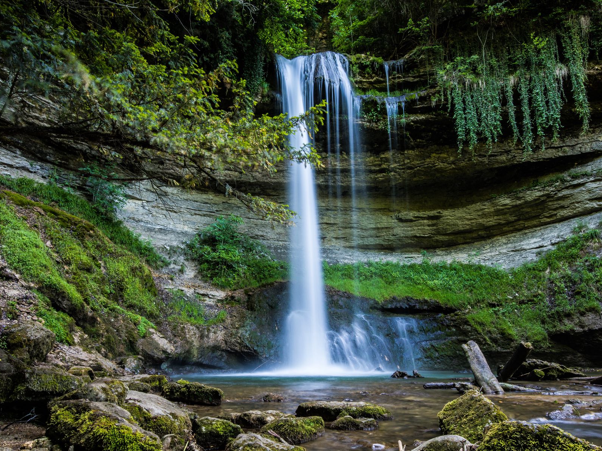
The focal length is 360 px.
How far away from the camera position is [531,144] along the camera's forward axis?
1408cm

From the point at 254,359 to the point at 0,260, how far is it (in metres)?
6.78

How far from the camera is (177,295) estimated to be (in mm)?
10820

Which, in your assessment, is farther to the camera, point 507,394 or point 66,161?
point 66,161

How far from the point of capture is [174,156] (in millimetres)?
4683

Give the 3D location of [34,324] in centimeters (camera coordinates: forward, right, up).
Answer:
(478, -354, -131)

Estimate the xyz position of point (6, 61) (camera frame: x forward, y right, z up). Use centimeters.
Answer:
(302, -246, 137)

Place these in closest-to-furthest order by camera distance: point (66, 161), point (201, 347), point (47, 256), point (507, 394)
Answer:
point (507, 394)
point (47, 256)
point (201, 347)
point (66, 161)

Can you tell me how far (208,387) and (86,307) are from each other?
3.21m

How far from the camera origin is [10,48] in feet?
9.69

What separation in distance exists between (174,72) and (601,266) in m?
13.4

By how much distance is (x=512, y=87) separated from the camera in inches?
547

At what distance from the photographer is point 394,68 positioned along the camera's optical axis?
1534 centimetres

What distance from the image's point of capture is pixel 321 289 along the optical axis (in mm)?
13840

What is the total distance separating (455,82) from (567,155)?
5183mm

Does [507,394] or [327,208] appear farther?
[327,208]

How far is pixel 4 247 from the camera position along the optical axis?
238 inches

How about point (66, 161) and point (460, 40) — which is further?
point (460, 40)

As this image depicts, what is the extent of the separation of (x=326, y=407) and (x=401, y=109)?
13084 millimetres

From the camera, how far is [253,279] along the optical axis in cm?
1316

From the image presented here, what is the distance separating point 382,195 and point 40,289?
1393 centimetres

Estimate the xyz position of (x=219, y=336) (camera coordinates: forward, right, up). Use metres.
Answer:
(10.27, -2.33, -3.16)

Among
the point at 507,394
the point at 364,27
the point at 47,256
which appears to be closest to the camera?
the point at 507,394
